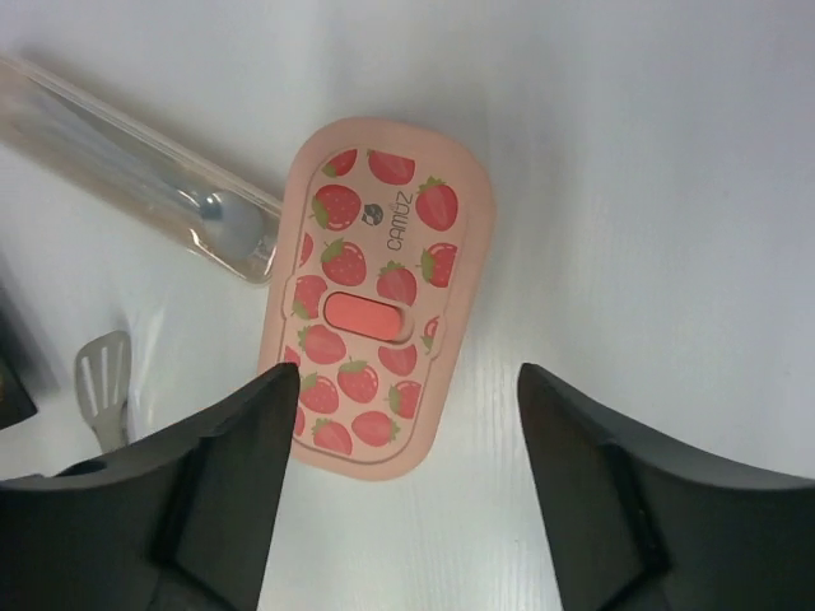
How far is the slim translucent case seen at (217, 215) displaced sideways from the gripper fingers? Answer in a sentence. Lining my fingers up with the slim translucent case seen at (217, 215) takes a sideways move of 11.2 centimetres to the left.
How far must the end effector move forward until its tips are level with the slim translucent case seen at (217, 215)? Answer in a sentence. The approach-axis offset between the TCP and the slim translucent case seen at (217, 215) is 14.8 centimetres.
